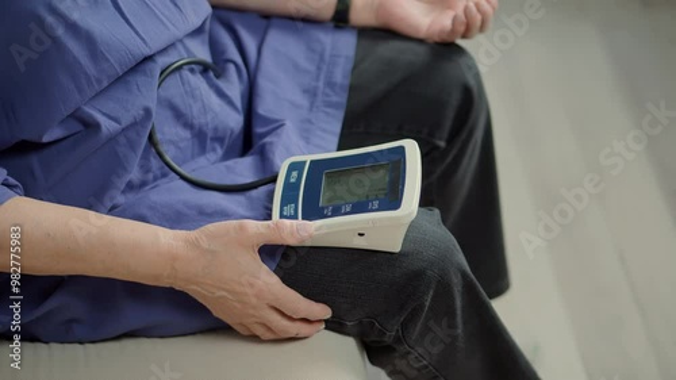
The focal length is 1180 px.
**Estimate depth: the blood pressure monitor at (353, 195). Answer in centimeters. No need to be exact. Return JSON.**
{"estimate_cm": 113}

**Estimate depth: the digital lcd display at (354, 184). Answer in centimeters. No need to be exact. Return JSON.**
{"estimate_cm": 115}

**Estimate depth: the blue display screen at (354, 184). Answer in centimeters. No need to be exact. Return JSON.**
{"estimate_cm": 115}

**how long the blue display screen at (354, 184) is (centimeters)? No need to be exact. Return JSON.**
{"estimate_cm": 10}

